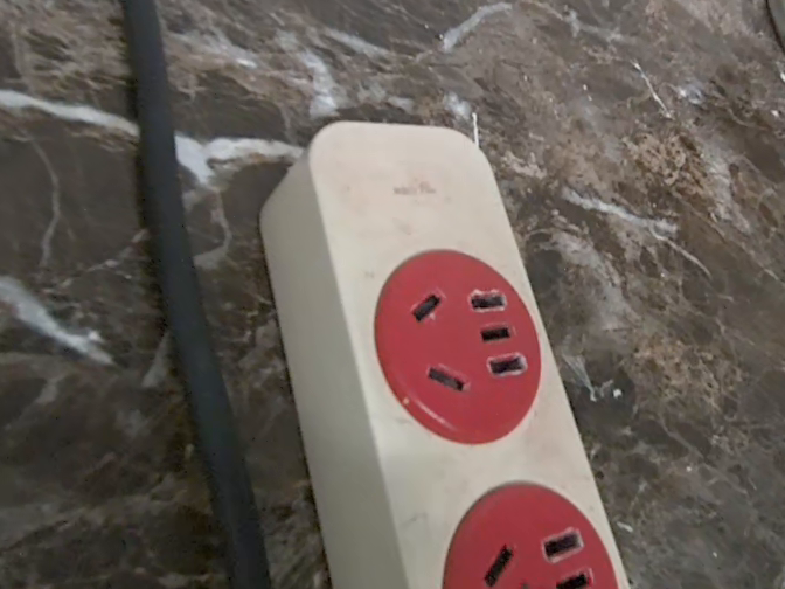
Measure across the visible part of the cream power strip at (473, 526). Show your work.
Physical span ≈ 5.1 cm
Endpoints: (331, 573), (595, 486)
Apparent span = sqrt((595 - 331)^2 + (573 - 486)^2) = 278 px
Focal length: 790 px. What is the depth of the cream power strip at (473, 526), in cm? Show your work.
Distance = focal length * physical span / apparent span = 790 * 5.1 / 278 = 14.5 cm
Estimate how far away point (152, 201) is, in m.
0.160
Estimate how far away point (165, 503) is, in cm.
13.8
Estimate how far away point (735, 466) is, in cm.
22.4
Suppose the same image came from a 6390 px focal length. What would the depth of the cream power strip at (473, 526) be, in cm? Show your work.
Distance = focal length * physical span / apparent span = 6390 * 5.1 / 278 = 117.2 cm
